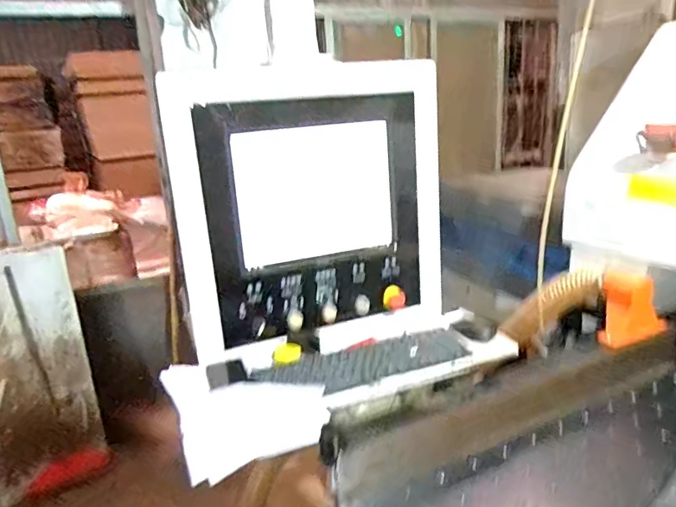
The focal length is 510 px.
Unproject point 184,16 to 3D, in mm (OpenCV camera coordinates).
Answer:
(-646, -1000, 2163)

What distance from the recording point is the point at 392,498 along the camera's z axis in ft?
2.898

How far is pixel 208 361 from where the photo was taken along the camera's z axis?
105.6 centimetres

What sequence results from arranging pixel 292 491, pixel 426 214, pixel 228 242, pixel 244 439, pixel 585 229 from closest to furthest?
pixel 244 439
pixel 228 242
pixel 426 214
pixel 585 229
pixel 292 491

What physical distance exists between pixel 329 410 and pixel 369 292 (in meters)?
0.338

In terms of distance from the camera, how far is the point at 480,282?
1940 millimetres

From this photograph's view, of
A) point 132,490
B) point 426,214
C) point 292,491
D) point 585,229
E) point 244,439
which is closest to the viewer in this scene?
point 244,439

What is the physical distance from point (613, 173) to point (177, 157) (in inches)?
41.39

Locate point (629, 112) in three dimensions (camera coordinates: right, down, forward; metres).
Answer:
(0.736, -0.356, 1.295)

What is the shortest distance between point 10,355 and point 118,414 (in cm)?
55.0

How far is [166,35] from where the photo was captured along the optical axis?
7.031 feet

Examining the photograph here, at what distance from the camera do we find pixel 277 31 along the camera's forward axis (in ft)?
3.441

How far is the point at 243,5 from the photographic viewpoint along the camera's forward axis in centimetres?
209.3

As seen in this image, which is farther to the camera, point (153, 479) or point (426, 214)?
point (153, 479)

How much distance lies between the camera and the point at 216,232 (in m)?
1.029

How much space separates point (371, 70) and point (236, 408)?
71.3 centimetres

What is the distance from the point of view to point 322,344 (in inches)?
42.04

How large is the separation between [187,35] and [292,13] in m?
1.302

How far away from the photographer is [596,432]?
1.003m

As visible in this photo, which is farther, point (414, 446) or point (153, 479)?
point (153, 479)

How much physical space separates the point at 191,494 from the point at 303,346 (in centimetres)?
152.8

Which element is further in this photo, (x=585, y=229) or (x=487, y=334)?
(x=585, y=229)

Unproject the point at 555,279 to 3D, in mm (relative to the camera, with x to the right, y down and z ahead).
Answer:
(564, 68, 1333)
